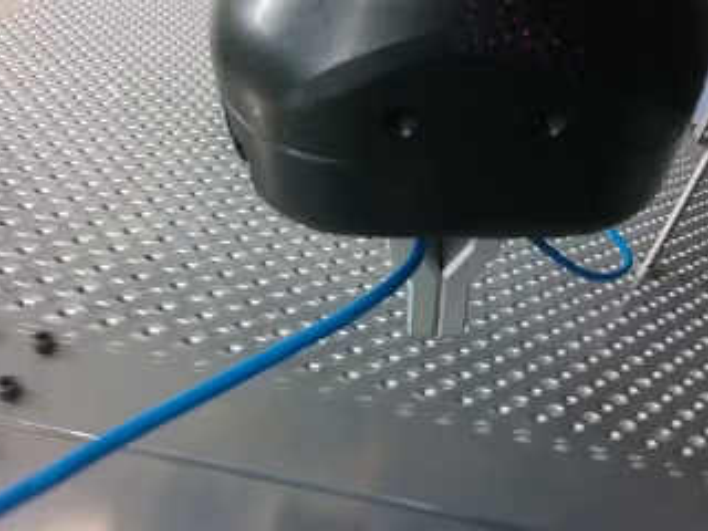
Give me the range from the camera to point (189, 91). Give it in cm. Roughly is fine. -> 59
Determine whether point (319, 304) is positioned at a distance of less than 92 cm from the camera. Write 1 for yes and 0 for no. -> 1
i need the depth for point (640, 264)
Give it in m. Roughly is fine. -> 0.50
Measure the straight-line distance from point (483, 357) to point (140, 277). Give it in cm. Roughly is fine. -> 19
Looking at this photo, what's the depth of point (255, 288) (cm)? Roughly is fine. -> 38
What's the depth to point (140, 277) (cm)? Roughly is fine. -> 37
